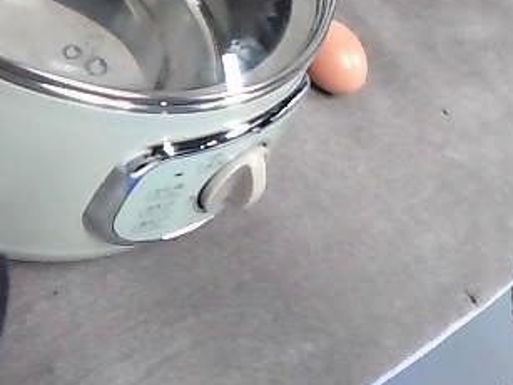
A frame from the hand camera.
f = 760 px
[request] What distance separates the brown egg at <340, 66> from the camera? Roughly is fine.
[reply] 21 inches.
